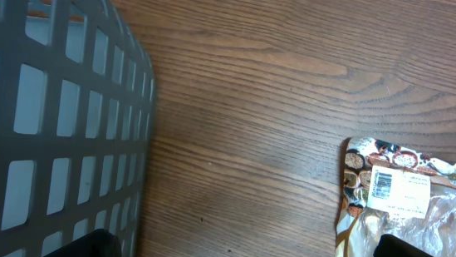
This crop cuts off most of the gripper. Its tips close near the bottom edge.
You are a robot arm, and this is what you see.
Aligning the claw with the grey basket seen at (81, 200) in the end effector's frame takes 9.5 cm to the left and 2.3 cm down.
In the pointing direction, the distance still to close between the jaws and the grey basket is 5.7 cm.
